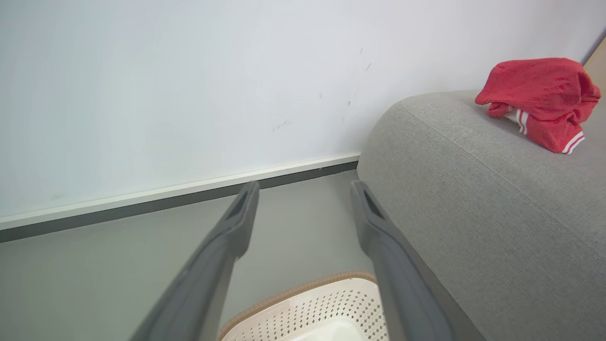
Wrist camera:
> Compare the depth of the spot at pixel x=172, y=116 and the garment @ x=539, y=100; which is closer to the camera?
garment @ x=539, y=100
> Relative to the camera, is the spot at pixel x=386, y=274 farther off than the spot at pixel x=428, y=254?
No.
> Now find how far the spot at pixel x=428, y=254 is from the garment @ x=539, y=100. I need it in millimeters. Number only.
316
> Let me know the depth of the spot at pixel x=262, y=80. I need it in millimeters. Number only.
484
> Which is closer: the spot at pixel x=121, y=312, the spot at pixel x=265, y=154?
spot at pixel x=121, y=312
> Measure the spot at pixel x=265, y=154 to the spot at pixel x=262, y=80, straight line. I need it in millimeters. Number only.
191
> depth from camera for the spot at pixel x=186, y=18
I need it in millimeters. Number only.
367
